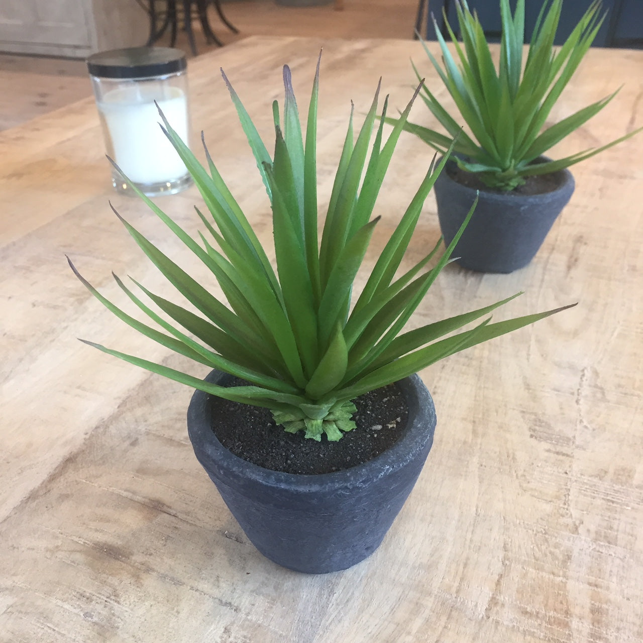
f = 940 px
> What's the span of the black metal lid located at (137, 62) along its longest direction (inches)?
approximately 3.2 inches
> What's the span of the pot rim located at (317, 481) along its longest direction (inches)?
approximately 4.1 inches
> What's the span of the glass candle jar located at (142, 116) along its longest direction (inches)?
approximately 4.9 inches
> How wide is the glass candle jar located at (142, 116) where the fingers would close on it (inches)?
approximately 2.9 inches
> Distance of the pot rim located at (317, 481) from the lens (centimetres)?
approximately 39.4 centimetres
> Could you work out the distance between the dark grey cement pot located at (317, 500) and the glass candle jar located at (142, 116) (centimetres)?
approximately 47.2 centimetres
